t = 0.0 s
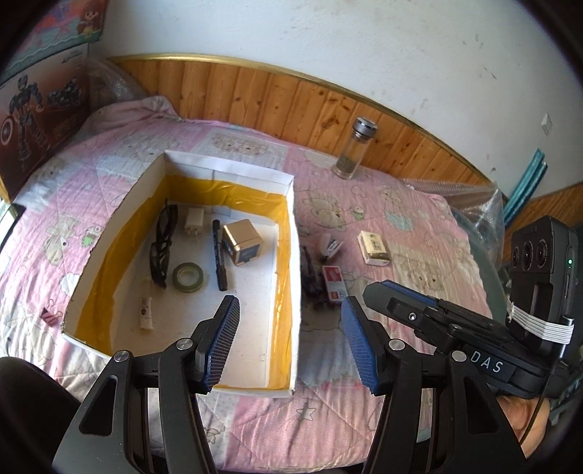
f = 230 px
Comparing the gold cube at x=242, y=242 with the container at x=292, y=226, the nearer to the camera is the container.
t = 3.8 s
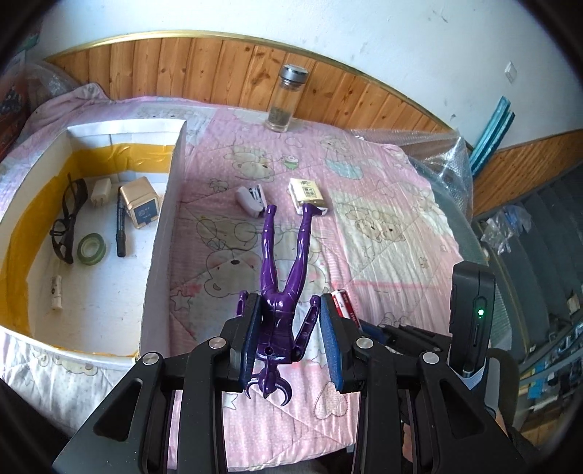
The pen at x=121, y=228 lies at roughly 25.0 cm from the camera.
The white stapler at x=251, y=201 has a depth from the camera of 34.9 cm.
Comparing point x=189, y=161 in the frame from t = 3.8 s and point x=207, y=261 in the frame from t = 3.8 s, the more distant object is point x=189, y=161 in the frame from t = 3.8 s.
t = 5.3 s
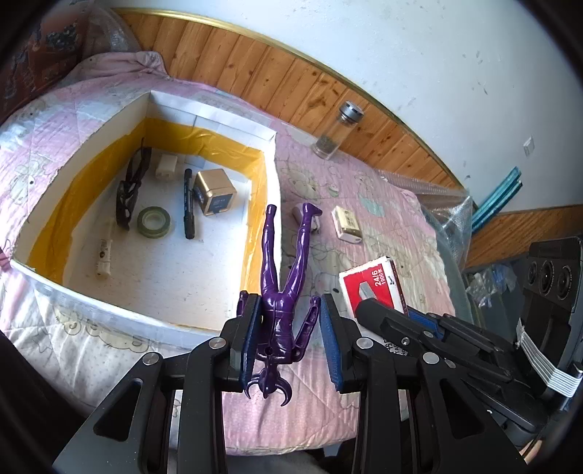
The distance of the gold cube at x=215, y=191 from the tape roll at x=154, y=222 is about 9.6 cm.
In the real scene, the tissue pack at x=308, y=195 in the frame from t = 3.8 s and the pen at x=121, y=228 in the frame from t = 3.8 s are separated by 30.9 cm, point to point.
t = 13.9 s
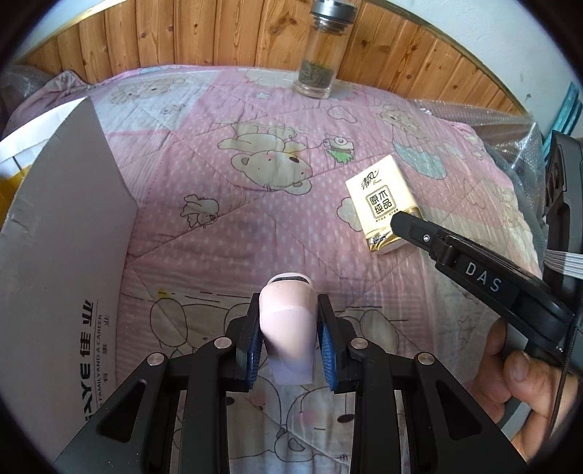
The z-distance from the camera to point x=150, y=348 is 12.3 cm.
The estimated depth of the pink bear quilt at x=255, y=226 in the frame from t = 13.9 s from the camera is 18.8 cm.
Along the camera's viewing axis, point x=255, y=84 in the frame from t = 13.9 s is 32.1 cm out.
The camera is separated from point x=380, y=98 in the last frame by 39.0 cm.
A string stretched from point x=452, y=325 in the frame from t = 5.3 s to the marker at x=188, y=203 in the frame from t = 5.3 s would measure 33.7 cm.
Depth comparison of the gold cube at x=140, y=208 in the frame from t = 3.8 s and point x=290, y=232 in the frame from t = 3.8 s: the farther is point x=290, y=232 in the frame from t = 3.8 s.
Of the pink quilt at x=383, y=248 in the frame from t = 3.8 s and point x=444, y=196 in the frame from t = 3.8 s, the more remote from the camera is point x=444, y=196 in the frame from t = 3.8 s.
